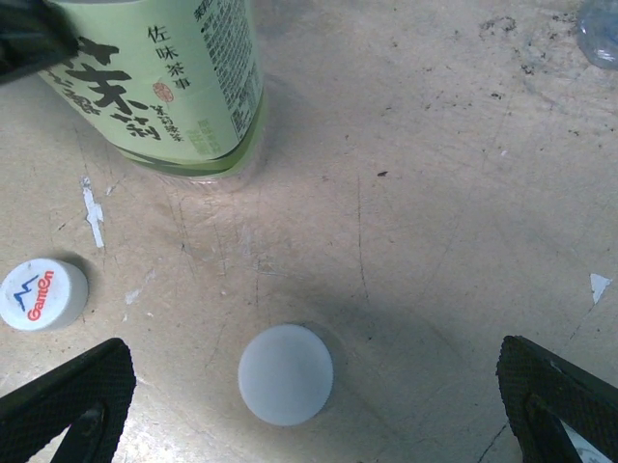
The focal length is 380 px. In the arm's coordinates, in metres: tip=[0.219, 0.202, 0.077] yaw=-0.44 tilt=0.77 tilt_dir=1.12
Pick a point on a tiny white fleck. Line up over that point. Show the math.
Tiny white fleck: at (599, 286)
Spot straight below the gripper: (314, 351)
Offset right in the image ≈ 0.134 m
Offset up in the image ≈ 0.028 m
Image right, in the arm's axes = (cos(yaw), sin(yaw)) = (cos(-0.44), sin(-0.44)) = (0.905, -0.426)
Image up, in the arm's axes = (-sin(yaw), cos(yaw)) = (0.426, 0.905)
Move = offset right * image right + offset up * image up = 0.134 * (0.905, -0.426) + 0.028 * (0.426, 0.905) = (0.133, -0.032) m
Target = tip + move = (0.219, 0.202) + (0.133, -0.032) = (0.352, 0.170) m
Distance to move = sqrt(0.133^2 + (-0.032)^2) = 0.137 m
Lined up before the move (within 0.02 m)? 0.137 >= 0.02, so no
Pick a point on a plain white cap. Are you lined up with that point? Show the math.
Plain white cap: at (286, 374)
Spot straight below the gripper: (314, 351)
Offset right in the image ≈ -0.011 m
Offset up in the image ≈ -0.010 m
Image right, in the arm's axes = (cos(yaw), sin(yaw)) = (cos(-0.44), sin(-0.44)) = (0.905, -0.426)
Image up, in the arm's axes = (-sin(yaw), cos(yaw)) = (0.426, 0.905)
Move = offset right * image right + offset up * image up = -0.011 * (0.905, -0.426) + (-0.010) * (0.426, 0.905) = (-0.014, -0.004) m
Target = tip + move = (0.219, 0.202) + (-0.014, -0.004) = (0.205, 0.198) m
Distance to move = sqrt((-0.014)^2 + (-0.004)^2) = 0.015 m
Lined up (within 0.02 m)? 0.015 < 0.02, so yes
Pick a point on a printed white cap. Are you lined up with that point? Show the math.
Printed white cap: at (41, 293)
Spot straight below the gripper: (314, 351)
Offset right in the image ≈ -0.117 m
Offset up in the image ≈ 0.023 m
Image right, in the arm's axes = (cos(yaw), sin(yaw)) = (cos(-0.44), sin(-0.44)) = (0.905, -0.426)
Image up, in the arm's axes = (-sin(yaw), cos(yaw)) = (0.426, 0.905)
Move = offset right * image right + offset up * image up = -0.117 * (0.905, -0.426) + 0.023 * (0.426, 0.905) = (-0.096, 0.071) m
Target = tip + move = (0.219, 0.202) + (-0.096, 0.071) = (0.123, 0.273) m
Distance to move = sqrt((-0.096)^2 + 0.071^2) = 0.119 m
Lined up (within 0.02 m)? 0.119 >= 0.02, so no
